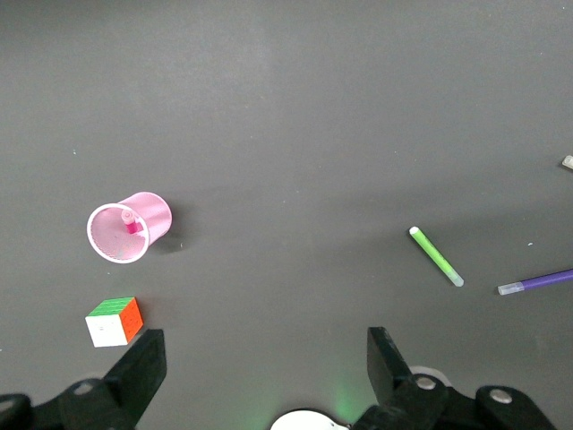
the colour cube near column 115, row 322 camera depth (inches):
23
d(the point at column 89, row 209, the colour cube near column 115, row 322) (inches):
8
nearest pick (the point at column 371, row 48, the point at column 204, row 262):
point at column 371, row 48
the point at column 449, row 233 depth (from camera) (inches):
22
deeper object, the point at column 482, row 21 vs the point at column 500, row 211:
point at column 500, row 211
